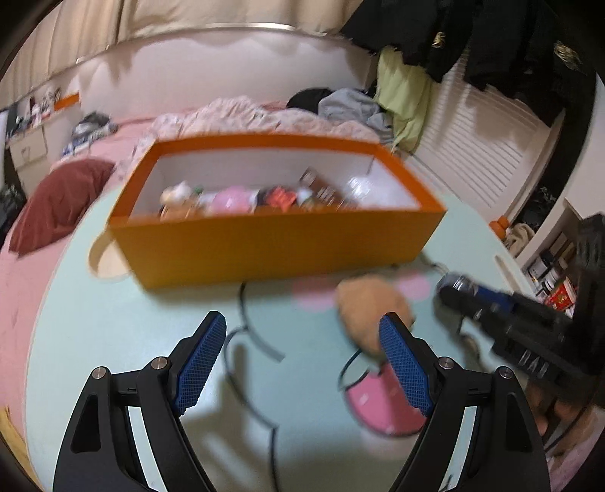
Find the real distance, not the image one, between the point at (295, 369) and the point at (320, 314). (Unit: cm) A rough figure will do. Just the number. 4
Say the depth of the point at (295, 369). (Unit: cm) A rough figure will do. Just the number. 13
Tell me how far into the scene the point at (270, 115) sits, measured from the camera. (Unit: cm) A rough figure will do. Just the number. 91
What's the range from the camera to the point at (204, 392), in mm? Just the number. 109
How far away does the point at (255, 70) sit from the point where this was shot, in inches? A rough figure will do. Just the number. 39
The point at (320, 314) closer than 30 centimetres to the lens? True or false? true
